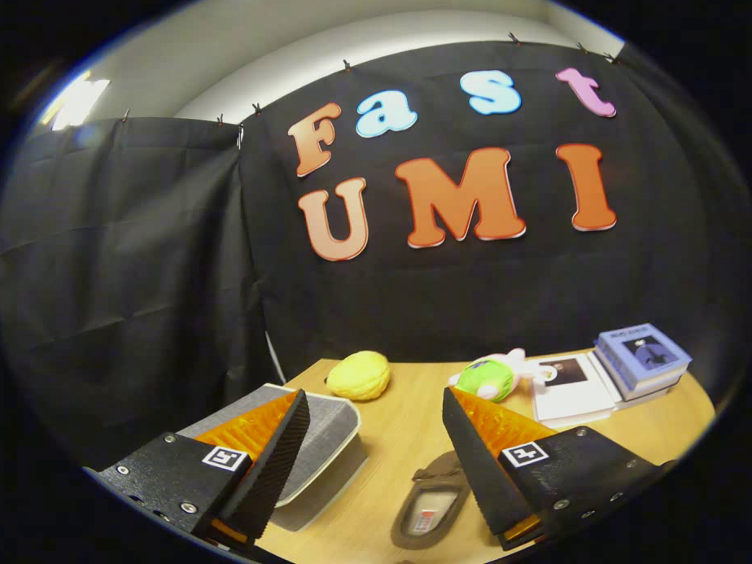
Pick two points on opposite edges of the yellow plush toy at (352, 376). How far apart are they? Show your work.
True span ≈ 15.6 cm
Edge pixels: (326, 376), (390, 376)
Span in the image = 390 − 326 = 64 px
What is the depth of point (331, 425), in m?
0.306
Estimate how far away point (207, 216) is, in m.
0.980
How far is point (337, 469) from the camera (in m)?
0.294
